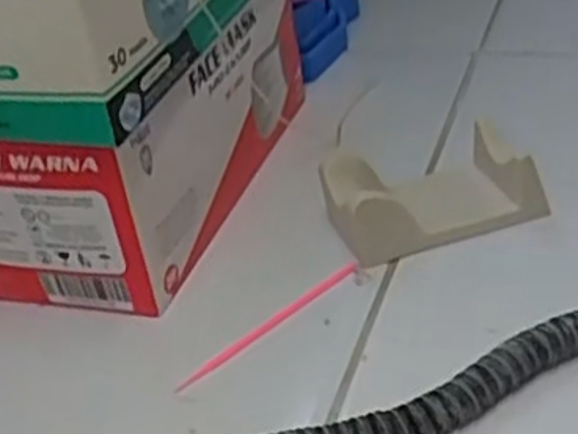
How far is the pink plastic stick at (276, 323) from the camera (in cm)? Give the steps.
Endpoints: (176, 390), (356, 264)
Real size ≈ 8.9 cm
Size in the image = √((356 − 176)² + (390 − 264)²) = 220 px
Focal length ≈ 950 px
Distance = focal length × real size ÷ size in the image = 950 × 8.9 ÷ 220 = 38.4 cm
